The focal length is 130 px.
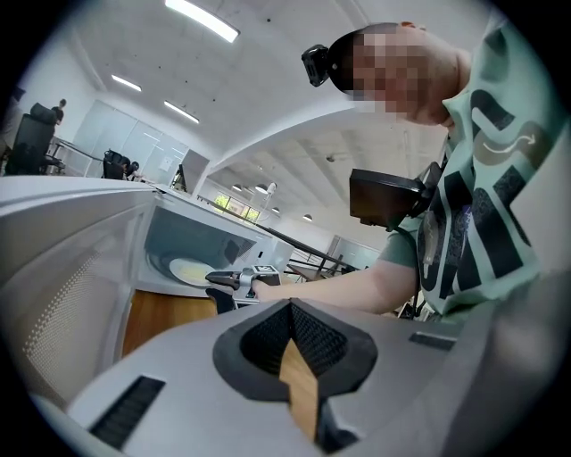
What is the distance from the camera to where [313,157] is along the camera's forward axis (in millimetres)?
3688

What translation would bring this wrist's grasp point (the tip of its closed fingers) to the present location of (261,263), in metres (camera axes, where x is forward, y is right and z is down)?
(0.311, -0.090, 0.050)

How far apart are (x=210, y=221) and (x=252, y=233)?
124 mm

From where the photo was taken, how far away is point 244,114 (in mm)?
2768

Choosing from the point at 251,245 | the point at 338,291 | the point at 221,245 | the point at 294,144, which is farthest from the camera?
the point at 294,144

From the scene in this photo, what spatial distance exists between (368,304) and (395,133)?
275.3 centimetres

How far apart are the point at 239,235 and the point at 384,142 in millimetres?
3203

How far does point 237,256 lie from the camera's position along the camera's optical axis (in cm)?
45.1

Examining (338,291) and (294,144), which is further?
(294,144)

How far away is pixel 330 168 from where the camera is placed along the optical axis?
405.1cm

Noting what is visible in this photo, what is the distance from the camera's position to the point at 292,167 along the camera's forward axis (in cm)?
486.0

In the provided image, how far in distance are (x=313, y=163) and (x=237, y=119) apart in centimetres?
262.0

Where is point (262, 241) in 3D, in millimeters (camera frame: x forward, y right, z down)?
(416, -77, 31)

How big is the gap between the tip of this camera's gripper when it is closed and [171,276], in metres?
0.362

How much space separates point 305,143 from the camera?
3387mm

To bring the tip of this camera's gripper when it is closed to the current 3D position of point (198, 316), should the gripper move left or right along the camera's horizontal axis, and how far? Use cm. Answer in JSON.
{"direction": "left", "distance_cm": 23.1}

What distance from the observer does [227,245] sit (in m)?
0.524

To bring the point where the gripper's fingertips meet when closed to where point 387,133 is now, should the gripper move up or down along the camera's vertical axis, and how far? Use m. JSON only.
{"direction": "up", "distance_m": 1.861}

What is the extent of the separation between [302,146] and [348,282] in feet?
13.639

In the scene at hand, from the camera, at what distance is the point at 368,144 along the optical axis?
232.9 centimetres

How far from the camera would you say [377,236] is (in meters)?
5.017

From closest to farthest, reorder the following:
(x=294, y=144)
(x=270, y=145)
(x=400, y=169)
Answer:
(x=270, y=145)
(x=400, y=169)
(x=294, y=144)

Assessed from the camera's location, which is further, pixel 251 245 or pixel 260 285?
pixel 251 245

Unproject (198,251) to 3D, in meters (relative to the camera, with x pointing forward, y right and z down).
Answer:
(0.476, -0.352, 0.078)

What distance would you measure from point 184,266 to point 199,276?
0.061 m

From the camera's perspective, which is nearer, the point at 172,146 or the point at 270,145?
the point at 270,145

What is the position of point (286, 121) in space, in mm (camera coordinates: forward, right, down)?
(1486, -10, -1441)
